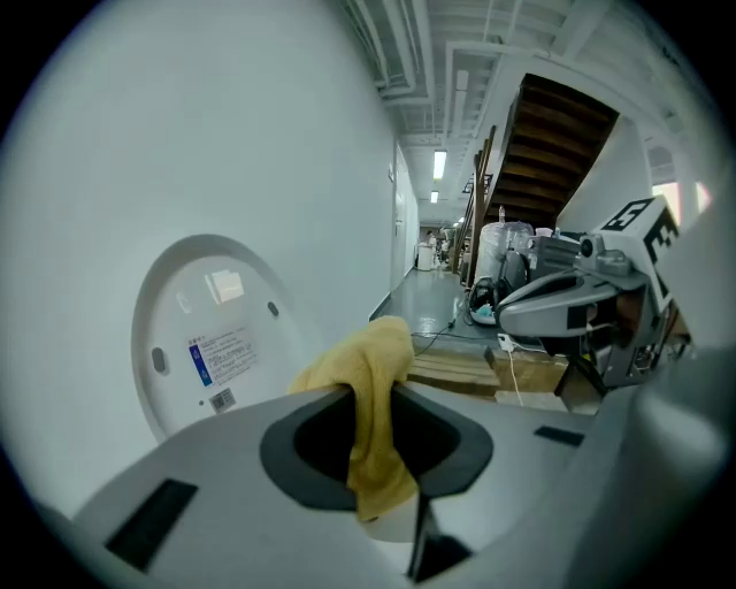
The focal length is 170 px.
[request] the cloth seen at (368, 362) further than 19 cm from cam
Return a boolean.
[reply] False
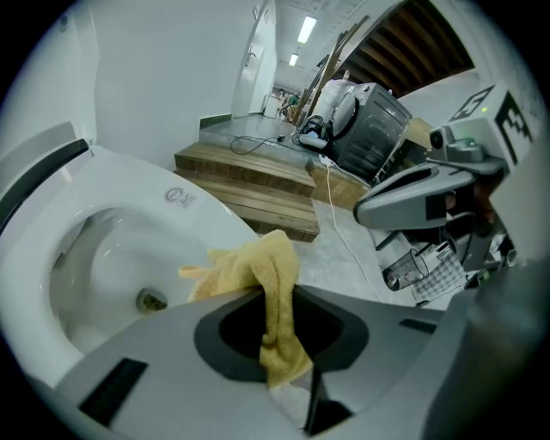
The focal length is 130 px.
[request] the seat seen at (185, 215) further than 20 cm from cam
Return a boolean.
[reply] False
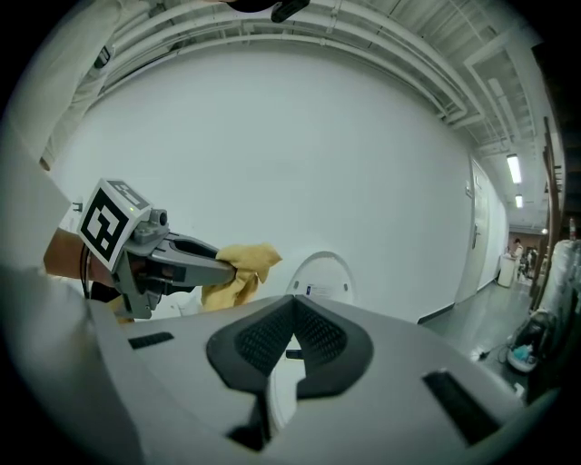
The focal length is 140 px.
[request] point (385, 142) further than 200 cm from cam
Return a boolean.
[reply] False
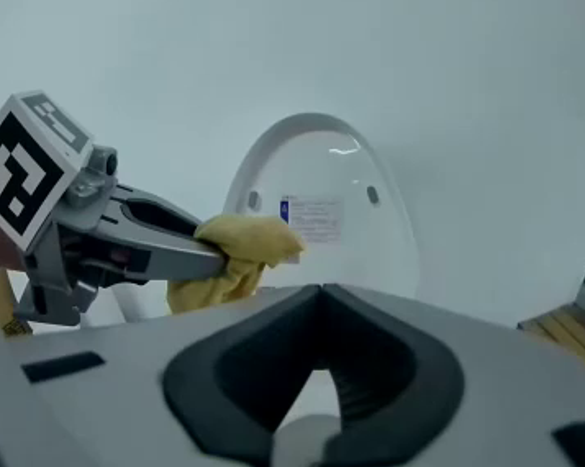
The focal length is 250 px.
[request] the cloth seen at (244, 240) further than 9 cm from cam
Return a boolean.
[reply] True
